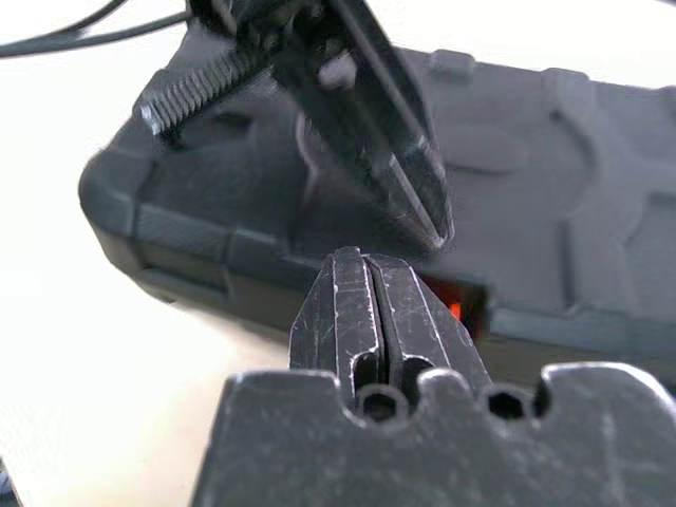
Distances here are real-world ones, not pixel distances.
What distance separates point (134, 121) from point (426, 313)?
0.138 m

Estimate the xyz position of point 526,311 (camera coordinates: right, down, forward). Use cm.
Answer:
(5.4, 1.7, 11.7)

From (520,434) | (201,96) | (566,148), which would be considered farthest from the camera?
(566,148)

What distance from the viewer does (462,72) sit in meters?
0.182

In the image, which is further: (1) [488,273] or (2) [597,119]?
(2) [597,119]

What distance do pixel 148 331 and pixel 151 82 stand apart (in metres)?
0.099

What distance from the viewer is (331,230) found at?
128 millimetres

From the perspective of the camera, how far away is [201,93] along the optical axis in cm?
13.1

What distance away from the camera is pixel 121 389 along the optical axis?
0.506 feet

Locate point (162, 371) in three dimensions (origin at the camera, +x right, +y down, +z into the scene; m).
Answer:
(-0.065, 0.046, 0.159)

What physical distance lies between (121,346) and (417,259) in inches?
4.72

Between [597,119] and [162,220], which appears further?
[597,119]

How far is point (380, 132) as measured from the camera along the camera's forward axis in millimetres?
113

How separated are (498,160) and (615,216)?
0.137 feet

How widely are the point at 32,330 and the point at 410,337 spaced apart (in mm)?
165

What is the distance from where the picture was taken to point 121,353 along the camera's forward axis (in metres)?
0.162

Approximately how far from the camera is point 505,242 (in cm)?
12.9

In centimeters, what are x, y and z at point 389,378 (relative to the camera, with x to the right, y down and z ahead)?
(0.9, 2.0, 6.5)

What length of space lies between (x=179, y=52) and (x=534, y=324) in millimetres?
176

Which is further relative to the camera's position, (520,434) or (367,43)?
(367,43)

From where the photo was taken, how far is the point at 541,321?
0.379ft

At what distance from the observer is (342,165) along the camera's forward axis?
120 mm

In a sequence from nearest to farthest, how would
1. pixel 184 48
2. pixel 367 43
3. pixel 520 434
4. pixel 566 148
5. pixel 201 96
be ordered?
pixel 520 434 → pixel 367 43 → pixel 201 96 → pixel 566 148 → pixel 184 48
